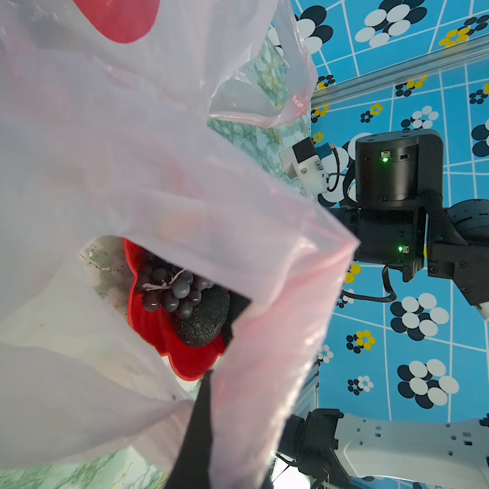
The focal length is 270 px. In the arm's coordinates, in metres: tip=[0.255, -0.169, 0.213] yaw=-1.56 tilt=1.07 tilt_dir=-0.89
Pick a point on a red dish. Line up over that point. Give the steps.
Red dish: at (192, 362)
Spot straight below the gripper: (212, 384)
Error right in the image ≈ 0.176 m (measured in the arm's xy plane; from this camera angle, the point appears left of the landing spot)
Error up in the image ≈ -0.069 m (measured in the arm's xy plane; from this camera angle, the point appears above the landing spot)
Image right, in the arm's axes = (cos(yaw), sin(yaw)) = (cos(-1.56), sin(-1.56)) = (0.011, -1.000)
Image up, in the arm's axes = (-sin(yaw), cos(yaw)) = (1.000, 0.011)
Move = error right × image right + error up × image up = 0.176 × (0.011, -1.000) + (-0.069) × (1.000, 0.011) = (-0.067, -0.177) m
Target = tip + move = (0.255, -0.169) + (-0.067, -0.177) = (0.188, -0.346) m
Distance to move = √((-0.067)² + (-0.177)²) = 0.189 m
Lined up before moving (within 0.02 m)? 0.189 ≥ 0.02, so no
